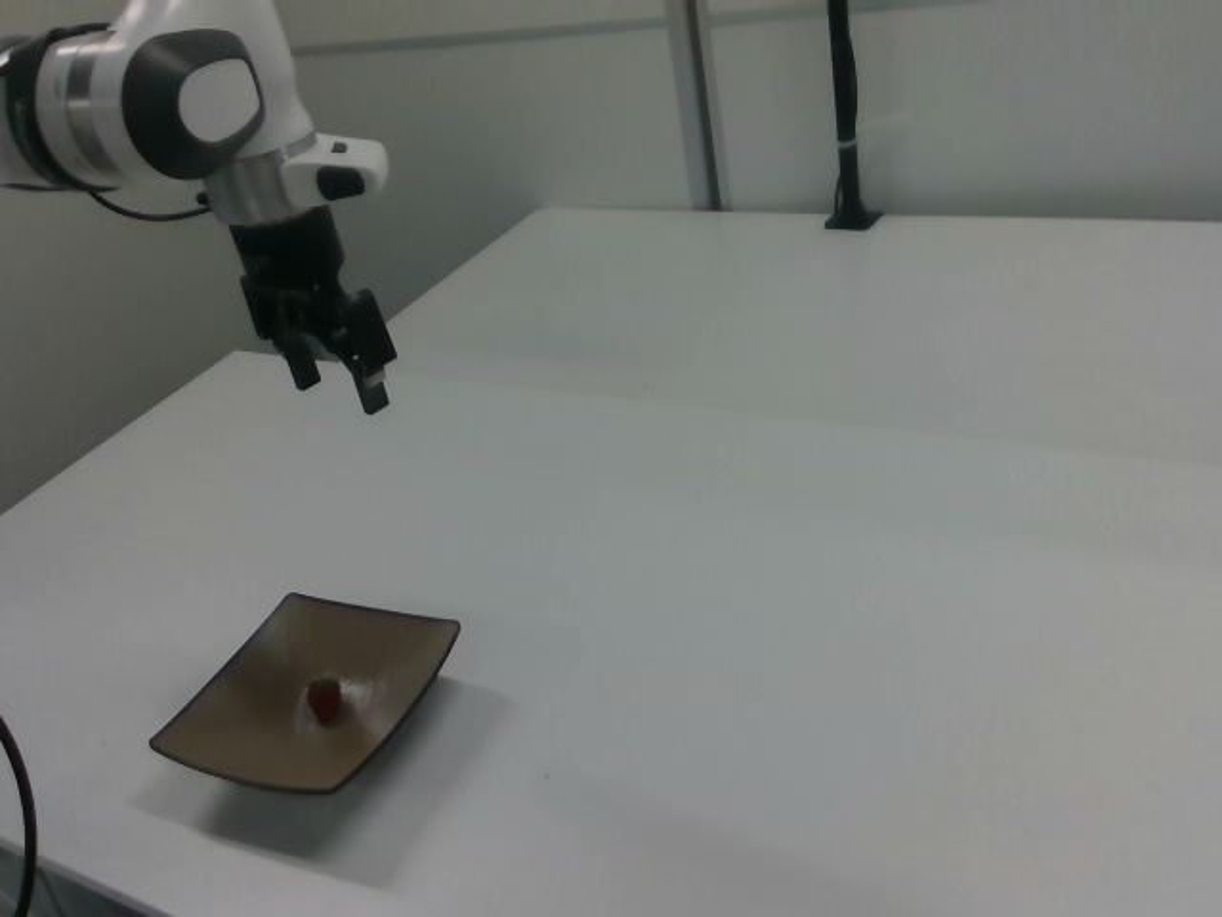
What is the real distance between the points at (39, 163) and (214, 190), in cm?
11.8
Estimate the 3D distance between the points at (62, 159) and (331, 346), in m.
0.23
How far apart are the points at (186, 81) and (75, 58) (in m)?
0.07
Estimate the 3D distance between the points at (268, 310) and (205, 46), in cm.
26.6
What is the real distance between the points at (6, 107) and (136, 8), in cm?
10.3
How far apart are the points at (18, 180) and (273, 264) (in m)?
0.17
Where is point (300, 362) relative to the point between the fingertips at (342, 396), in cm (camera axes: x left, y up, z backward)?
3.8, 3.0, -1.3
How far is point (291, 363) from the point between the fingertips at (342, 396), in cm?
5.3
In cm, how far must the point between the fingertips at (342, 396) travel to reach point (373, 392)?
6.0
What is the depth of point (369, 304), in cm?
87.3
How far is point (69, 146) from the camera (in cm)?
72.6
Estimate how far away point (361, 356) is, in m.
0.88
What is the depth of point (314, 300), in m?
0.89
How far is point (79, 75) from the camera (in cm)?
70.9
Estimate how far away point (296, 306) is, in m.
0.91
